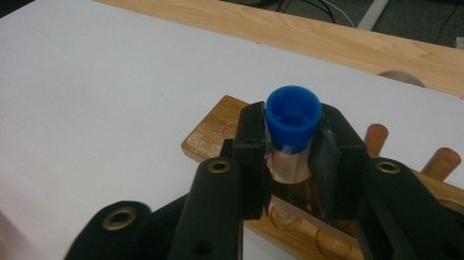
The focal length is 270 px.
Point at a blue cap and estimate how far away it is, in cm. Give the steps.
Pixel: (293, 107)
Endpoints: (293, 86), (293, 153)
Size in pixels = 153 - 86 = 67 px
Actual size ≈ 2.2 cm
Depth = focal length × actual size / size in pixels = 270 × 2.2 / 67 = 8.9 cm
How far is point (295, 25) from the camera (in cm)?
35.8
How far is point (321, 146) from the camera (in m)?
0.084
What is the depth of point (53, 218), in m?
0.193
